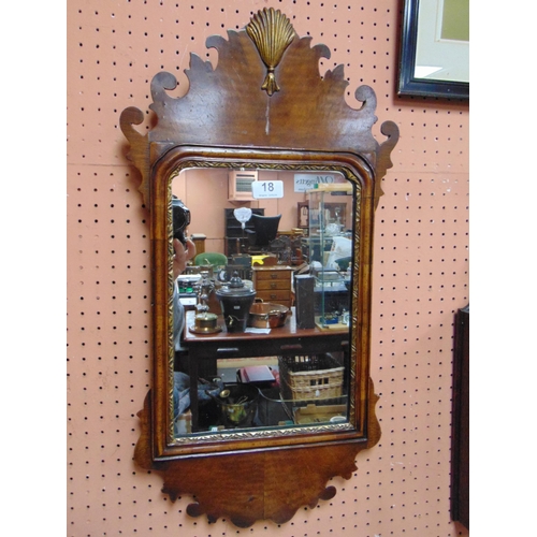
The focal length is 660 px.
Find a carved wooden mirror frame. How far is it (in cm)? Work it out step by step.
Position in the image: (258, 133)
Edges: (249, 524), (266, 9)
Size in pixels = √((266 − 249)² + (524 − 9)²) = 515 px
Real size ≈ 81.1 cm
Depth = focal length × real size / size in pixels = 660 × 81.1 / 515 = 103.9 cm
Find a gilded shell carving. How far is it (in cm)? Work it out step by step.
Position in the image: (271, 41)
Edges: (270, 8), (271, 95)
Size in pixels = √((271 − 270)² + (95 − 8)²) = 87 px
Real size ≈ 13.3 cm
Depth = focal length × real size / size in pixels = 660 × 13.3 / 87 = 100.9 cm
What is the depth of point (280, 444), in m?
1.07
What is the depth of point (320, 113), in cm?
103.5
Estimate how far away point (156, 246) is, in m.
1.00
